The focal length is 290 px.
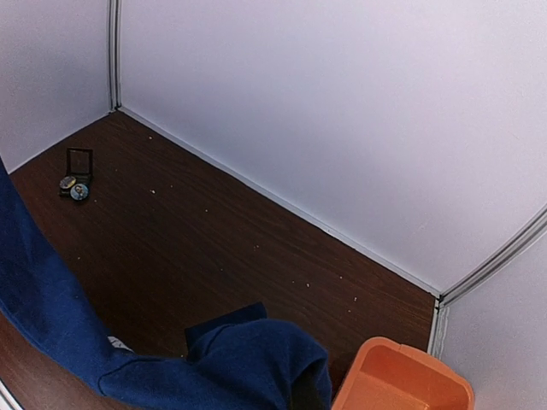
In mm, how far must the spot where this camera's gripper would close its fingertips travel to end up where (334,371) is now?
475

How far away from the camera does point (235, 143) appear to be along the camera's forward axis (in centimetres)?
72.3

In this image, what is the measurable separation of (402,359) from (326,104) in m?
0.503

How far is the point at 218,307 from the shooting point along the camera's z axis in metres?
0.507

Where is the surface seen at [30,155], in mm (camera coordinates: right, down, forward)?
(-681, -129, 587)

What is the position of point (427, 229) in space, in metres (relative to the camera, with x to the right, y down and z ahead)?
(0.345, 0.061, 0.605)

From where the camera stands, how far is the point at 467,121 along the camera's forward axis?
0.439 m

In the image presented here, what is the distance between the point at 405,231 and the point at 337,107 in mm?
329

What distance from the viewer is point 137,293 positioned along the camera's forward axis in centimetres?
47.5

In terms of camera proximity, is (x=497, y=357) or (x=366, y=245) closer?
(x=497, y=357)

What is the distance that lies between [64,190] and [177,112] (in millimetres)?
372

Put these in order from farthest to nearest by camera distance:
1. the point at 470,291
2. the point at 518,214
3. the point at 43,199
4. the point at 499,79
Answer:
the point at 470,291
the point at 43,199
the point at 518,214
the point at 499,79

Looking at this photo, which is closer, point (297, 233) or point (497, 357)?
point (497, 357)

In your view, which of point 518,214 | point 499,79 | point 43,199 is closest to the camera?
point 499,79

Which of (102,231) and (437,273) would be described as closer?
(102,231)

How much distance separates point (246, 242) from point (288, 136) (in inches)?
9.97

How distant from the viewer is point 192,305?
49.4cm

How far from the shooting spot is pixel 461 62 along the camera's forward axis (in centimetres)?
38.8

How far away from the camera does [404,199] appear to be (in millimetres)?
594

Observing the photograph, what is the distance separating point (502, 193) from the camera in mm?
470

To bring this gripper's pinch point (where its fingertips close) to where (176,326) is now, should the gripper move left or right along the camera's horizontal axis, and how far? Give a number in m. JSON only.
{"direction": "left", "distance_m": 0.180}

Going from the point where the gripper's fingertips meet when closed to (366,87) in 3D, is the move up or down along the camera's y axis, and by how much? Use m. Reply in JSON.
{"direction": "up", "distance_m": 0.272}

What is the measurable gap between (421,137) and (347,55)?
20.9 centimetres

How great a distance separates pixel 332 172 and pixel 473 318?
48.8cm

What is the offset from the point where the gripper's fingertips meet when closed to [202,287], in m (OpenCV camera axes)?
(-0.146, 0.106, 0.432)

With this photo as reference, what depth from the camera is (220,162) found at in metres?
0.772

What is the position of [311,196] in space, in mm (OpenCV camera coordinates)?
(82, -17, 707)
